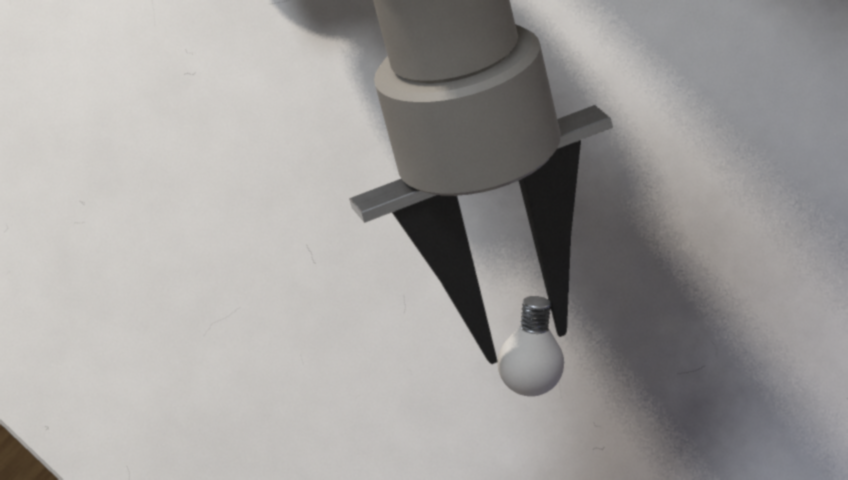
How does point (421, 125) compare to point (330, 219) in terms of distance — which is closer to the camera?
point (421, 125)

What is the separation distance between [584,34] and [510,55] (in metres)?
0.355

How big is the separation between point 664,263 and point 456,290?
0.292m

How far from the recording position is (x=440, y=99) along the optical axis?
3.413 ft

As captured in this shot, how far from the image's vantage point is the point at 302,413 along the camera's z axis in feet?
4.454

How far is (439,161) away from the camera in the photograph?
3.468 feet

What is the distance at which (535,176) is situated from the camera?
1102mm

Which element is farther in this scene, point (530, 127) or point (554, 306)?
point (554, 306)

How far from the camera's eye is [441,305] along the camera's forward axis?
137.1 cm

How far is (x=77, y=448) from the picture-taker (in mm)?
1352

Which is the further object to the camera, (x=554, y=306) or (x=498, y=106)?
(x=554, y=306)

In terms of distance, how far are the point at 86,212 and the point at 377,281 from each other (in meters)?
0.173

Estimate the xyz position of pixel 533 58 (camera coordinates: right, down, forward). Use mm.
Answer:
(48, -80, 1055)

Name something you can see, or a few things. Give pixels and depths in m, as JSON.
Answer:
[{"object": "bulb", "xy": [531, 352], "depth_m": 1.133}]

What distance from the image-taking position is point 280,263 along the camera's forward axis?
1375 millimetres

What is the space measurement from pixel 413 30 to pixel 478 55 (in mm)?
31

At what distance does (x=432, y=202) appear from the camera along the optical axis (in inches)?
42.84

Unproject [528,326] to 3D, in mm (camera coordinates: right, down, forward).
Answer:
(50, 41, 1135)
